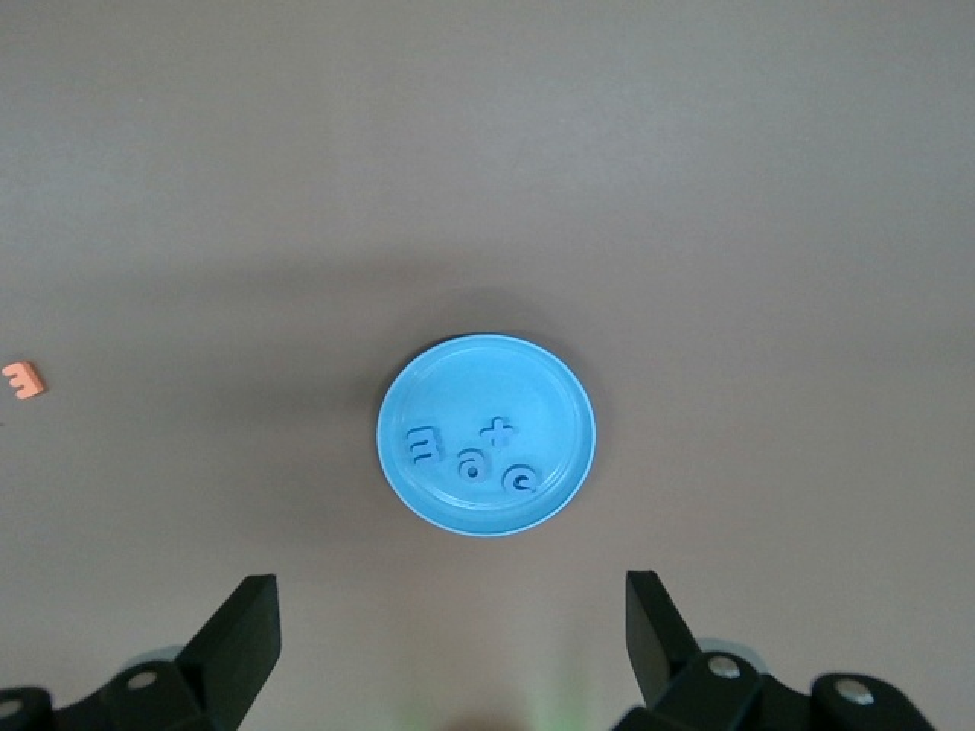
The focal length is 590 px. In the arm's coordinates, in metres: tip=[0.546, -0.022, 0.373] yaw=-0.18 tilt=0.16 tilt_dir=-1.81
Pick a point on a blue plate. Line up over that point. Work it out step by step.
Blue plate: at (533, 383)
Spot straight below the gripper: (477, 319)
Offset right in the picture ≈ 0.050 m
Offset up in the picture ≈ -0.059 m
Picture right, in the arm's axes = (cos(yaw), sin(yaw)) = (cos(-0.18), sin(-0.18)) = (0.984, -0.179)
Picture up, in the arm's axes = (-sin(yaw), cos(yaw)) = (0.179, 0.984)
Move = offset right × picture right + offset up × picture up = 0.050 × (0.984, -0.179) + (-0.059) × (0.179, 0.984) = (0.039, -0.067) m
Target = tip + move = (0.546, -0.022) + (0.039, -0.067) = (0.585, -0.089) m
Length of the move = √(0.039² + (-0.067)²) = 0.078 m
Already lined up (within 0.02 m)? 0.078 ≥ 0.02, so no
